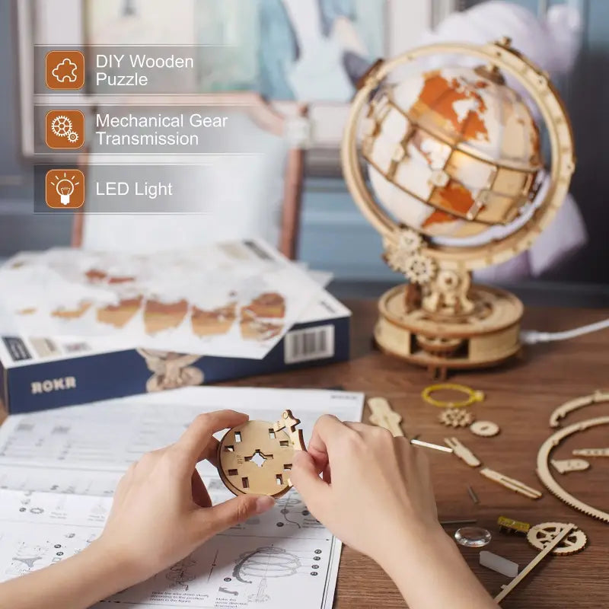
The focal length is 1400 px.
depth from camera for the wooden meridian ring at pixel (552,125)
111.2 cm
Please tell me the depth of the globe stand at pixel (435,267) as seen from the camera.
115.3 cm
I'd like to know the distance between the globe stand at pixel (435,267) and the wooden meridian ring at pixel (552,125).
14.9 cm
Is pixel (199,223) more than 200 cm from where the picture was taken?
No
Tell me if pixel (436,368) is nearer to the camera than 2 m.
Yes
